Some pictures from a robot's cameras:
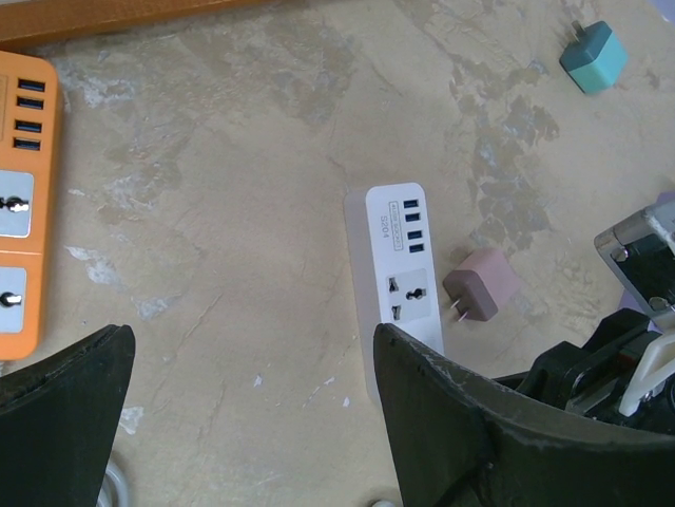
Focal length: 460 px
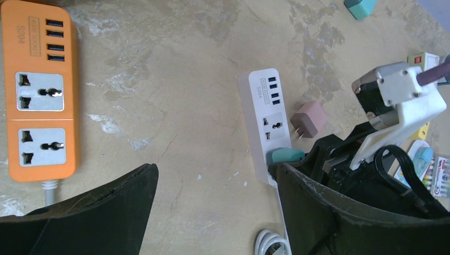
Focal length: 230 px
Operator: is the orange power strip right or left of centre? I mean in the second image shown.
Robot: Left
